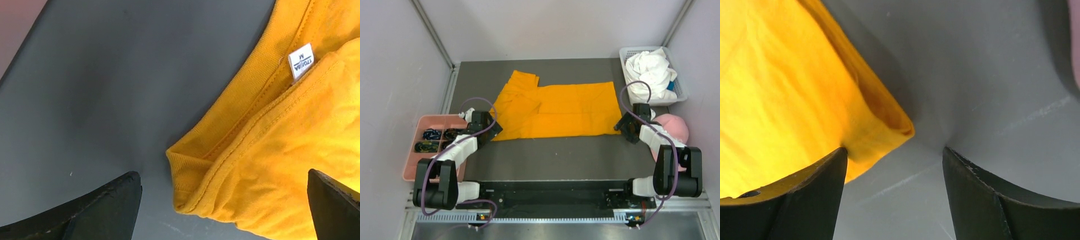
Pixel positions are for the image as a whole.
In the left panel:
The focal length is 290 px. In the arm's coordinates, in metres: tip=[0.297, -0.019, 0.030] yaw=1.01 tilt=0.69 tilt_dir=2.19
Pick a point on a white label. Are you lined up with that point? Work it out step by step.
White label: at (300, 62)
Where the gripper would land if lowered straight down: (220, 175)
Gap right in the picture ≈ 0.047 m
Gap up in the picture ≈ 0.058 m
Picture right, in the arm's axes = (cos(yaw), sin(yaw)) = (cos(1.01), sin(1.01)) = (0.532, 0.847)
Picture up, in the arm's axes = (-sin(yaw), cos(yaw)) = (-0.847, 0.532)
Move = gap right · picture right + gap up · picture up = 0.047 · (0.532, 0.847) + 0.058 · (-0.847, 0.532) = (-0.024, 0.071) m
Goal = tip + move = (0.297, -0.019) + (-0.024, 0.071) = (0.273, 0.052) m
Length of the move = √((-0.024)² + 0.071²) = 0.075 m
Lined up (within 0.02 m)? 0.075 ≥ 0.02, so no
